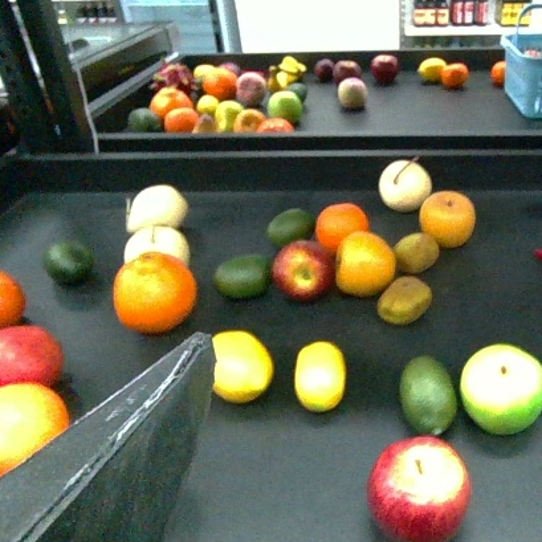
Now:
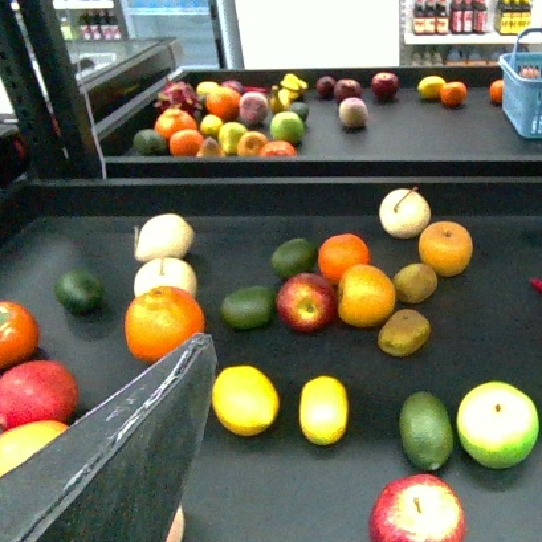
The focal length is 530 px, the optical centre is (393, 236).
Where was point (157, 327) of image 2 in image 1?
[146, 293]
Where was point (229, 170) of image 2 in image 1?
[225, 145]
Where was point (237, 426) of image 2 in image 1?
[230, 392]
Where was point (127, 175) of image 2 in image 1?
[120, 150]
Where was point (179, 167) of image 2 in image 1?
[174, 143]
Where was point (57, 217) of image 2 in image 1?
[48, 192]
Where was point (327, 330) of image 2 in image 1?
[325, 298]
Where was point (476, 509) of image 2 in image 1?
[481, 475]
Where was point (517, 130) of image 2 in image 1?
[519, 110]
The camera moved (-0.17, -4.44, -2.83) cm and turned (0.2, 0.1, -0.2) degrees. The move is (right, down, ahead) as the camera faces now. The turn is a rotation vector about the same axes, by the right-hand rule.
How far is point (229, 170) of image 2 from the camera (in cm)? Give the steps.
Same point in image 1: (225, 145)
Lens distortion: small
Without the rotation = (225, 145) rotated by (-0.2, -0.1, 0.2) degrees = (224, 146)
Shift in y = 146 − 170 = -24 px
Pixels from centre = 146 − 236 = -90 px
Depth = (focal length × move down − pixels from centre × move ahead) / shift = (530 × (-4.44) − (-90) × (-2.83)) / (-24) = (-2353.2 − 254.7) / (-24) = -2607.9 / (-24) = 108.7 cm
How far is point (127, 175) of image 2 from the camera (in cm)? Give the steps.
Same point in image 1: (120, 150)
Lens distortion: small
Without the rotation = (120, 150) rotated by (-0.2, -0.1, 0.2) degrees = (119, 151)
Shift in y = 151 − 175 = -24 px
Pixels from centre = 151 − 236 = -85 px
Depth = (focal length × move down − pixels from centre × move ahead) / shift = (530 × (-4.44) − (-85) × (-2.83)) / (-24) = (-2353.2 − 240.55) / (-24) = -2593.75 / (-24) = 108.1 cm
